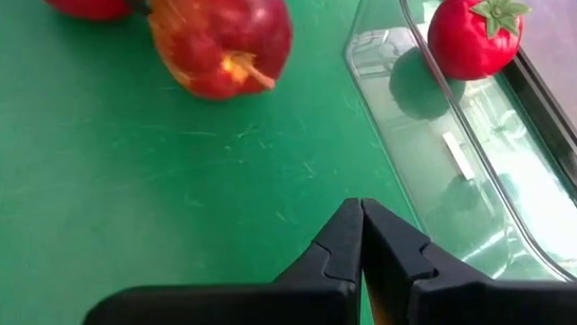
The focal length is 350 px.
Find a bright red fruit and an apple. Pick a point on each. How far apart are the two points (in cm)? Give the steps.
Bright red fruit: at (476, 30), depth ≈ 23.6 cm
Apple: at (219, 20), depth ≈ 16.2 cm
Gap across the image ≈ 15.4 cm
Depth gap = 23.6 - 16.2 = 7.4 cm
Distance = √(gap across the image² + depth gap²) = √(15.4² + 7.4²) = 17.1 cm
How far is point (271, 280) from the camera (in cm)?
18.8
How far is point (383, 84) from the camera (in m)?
0.265
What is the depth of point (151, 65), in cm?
21.3
